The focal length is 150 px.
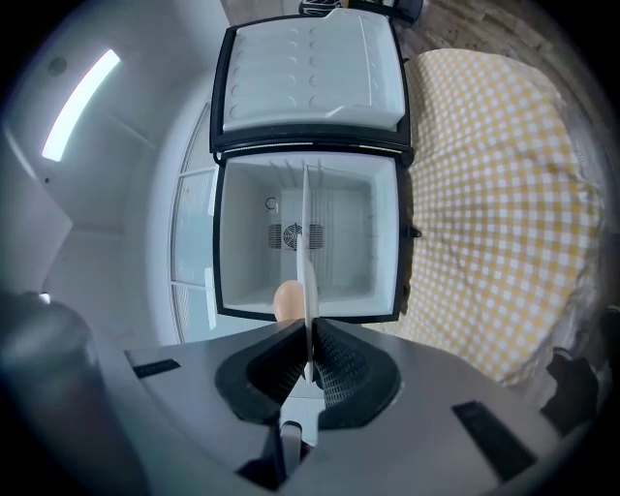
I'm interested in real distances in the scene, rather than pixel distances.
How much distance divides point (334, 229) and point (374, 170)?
234mm

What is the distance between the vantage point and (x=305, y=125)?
0.247 meters

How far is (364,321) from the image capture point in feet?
1.030

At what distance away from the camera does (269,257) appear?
0.531 meters

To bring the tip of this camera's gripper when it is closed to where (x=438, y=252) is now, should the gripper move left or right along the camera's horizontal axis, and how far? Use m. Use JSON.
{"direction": "right", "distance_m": 0.250}

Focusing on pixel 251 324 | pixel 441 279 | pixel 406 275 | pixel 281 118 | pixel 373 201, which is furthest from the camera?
pixel 251 324

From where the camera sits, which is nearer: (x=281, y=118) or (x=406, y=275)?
(x=281, y=118)

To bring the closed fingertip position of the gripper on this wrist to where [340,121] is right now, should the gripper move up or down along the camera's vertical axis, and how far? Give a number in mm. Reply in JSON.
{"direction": "up", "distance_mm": 308}

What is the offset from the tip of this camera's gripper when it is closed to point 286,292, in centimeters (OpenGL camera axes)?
(-1.9, 0.7, -4.3)

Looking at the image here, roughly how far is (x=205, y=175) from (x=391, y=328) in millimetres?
1735

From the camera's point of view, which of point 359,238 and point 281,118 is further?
point 359,238

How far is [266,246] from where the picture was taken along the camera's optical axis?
1.729 ft

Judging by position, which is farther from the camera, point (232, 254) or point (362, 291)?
point (362, 291)

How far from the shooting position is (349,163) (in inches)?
12.98

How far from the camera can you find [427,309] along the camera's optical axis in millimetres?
242

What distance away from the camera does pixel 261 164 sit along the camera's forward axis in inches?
13.20

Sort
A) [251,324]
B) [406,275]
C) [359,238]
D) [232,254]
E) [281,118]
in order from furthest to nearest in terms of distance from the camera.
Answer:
[251,324]
[359,238]
[232,254]
[406,275]
[281,118]

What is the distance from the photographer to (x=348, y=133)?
0.248 m

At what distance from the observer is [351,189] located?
49.3cm

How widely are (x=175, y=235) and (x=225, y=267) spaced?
1399mm

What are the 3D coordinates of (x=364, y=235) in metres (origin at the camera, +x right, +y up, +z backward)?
(0.194, 0.045, -0.506)

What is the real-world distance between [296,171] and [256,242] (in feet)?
0.860

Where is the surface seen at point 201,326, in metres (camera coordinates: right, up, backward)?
(-1.036, -0.751, -1.112)

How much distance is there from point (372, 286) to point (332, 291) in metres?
0.129

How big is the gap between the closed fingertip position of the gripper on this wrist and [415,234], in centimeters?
31.3

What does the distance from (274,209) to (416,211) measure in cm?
44.5

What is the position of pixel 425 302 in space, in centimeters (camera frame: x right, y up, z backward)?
(24.2, -11.5, -25.2)
